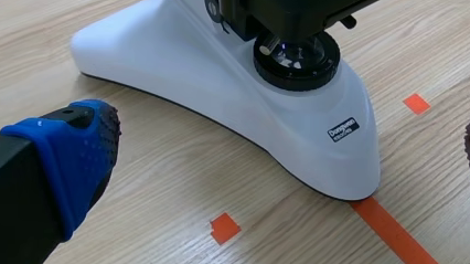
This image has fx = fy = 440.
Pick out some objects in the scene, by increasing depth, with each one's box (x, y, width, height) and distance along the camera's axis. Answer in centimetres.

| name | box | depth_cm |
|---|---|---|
| orange tape strip | [211, 213, 30, 32] | 32.8 |
| orange tape square | [403, 94, 27, 21] | 40.8 |

